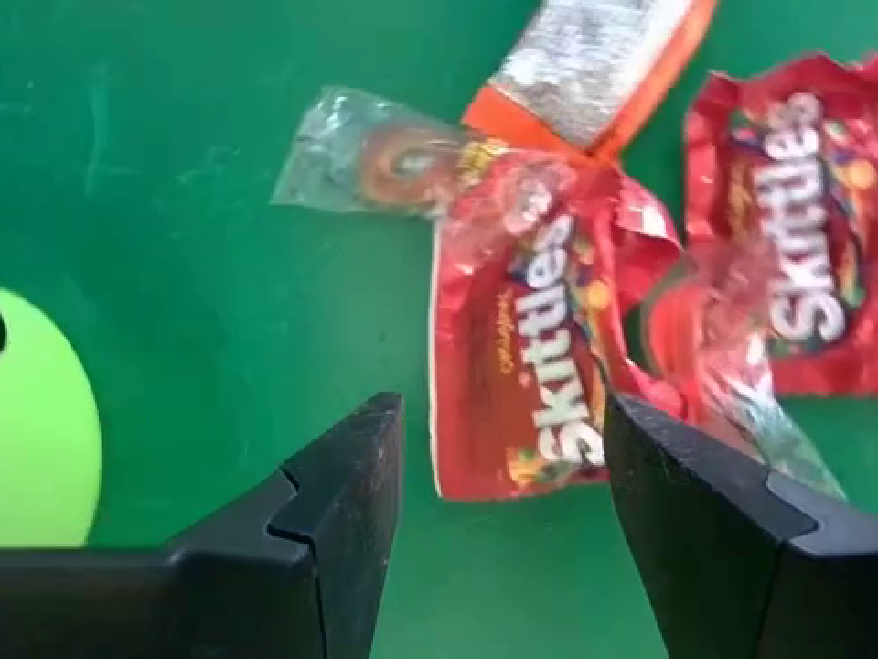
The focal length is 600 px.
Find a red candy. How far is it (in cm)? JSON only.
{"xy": [840, 152], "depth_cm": 13.2}
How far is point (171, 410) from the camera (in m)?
0.17
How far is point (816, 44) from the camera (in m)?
0.15
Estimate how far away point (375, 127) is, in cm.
16.3
